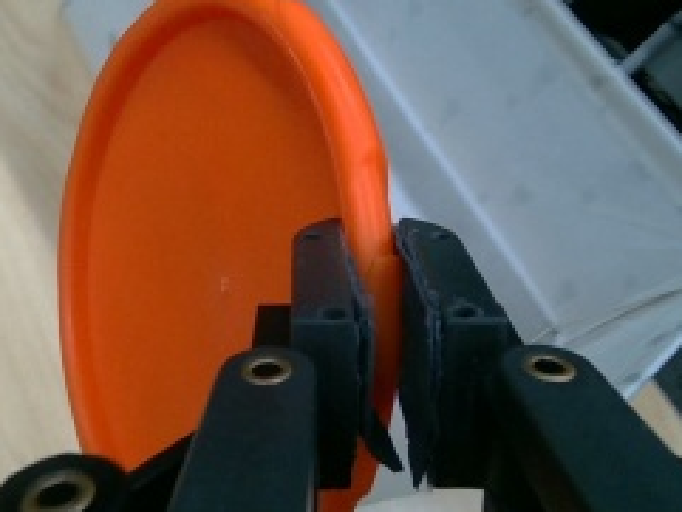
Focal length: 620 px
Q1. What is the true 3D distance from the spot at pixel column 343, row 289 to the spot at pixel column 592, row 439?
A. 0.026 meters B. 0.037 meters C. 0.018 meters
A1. B

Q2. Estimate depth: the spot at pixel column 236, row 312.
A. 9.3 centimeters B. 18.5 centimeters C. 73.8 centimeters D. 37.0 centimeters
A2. B

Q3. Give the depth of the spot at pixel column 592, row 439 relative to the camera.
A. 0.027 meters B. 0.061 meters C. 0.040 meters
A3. B

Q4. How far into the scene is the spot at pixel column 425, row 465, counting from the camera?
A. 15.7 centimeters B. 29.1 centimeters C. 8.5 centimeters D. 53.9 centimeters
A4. C

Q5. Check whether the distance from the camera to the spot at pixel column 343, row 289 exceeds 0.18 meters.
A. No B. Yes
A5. A

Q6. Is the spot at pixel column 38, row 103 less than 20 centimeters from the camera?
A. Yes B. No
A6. B

